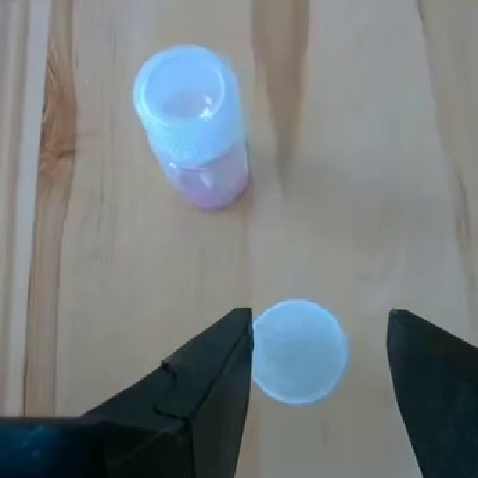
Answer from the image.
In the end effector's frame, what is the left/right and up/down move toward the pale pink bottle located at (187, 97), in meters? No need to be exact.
0.04 left; 0.05 up
